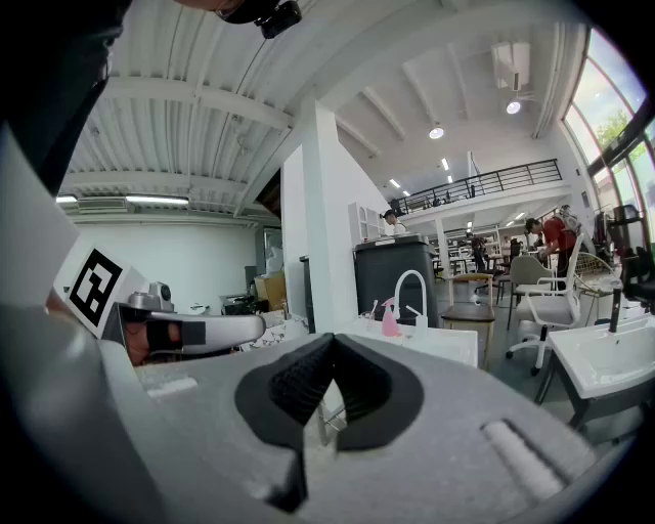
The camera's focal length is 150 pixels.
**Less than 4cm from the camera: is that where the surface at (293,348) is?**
no

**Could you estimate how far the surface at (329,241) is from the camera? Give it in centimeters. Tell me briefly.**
The distance between the lens and the surface at (329,241) is 96cm.

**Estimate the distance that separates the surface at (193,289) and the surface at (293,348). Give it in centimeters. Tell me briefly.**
A string stretched from the surface at (193,289) to the surface at (293,348) would measure 454cm.

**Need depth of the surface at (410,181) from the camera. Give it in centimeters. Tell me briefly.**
The z-distance from the camera to the surface at (410,181) is 562cm.

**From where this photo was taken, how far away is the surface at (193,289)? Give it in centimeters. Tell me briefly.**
Seen from the camera, the surface at (193,289) lies at a depth of 309cm.

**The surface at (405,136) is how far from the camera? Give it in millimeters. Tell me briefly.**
The depth of the surface at (405,136) is 4522mm.

